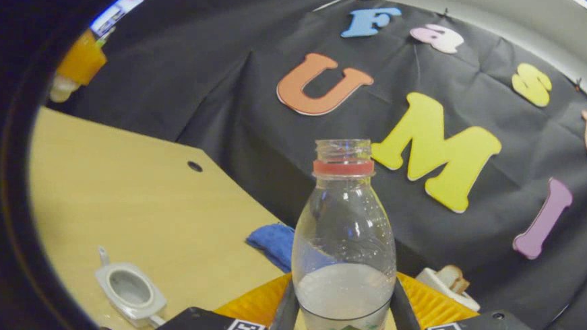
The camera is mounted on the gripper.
> Where in the image do you see a blue cloth, and how far from the camera (in inches)?
<272, 243>, 15.1 inches
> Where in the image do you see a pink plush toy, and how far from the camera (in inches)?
not in this picture
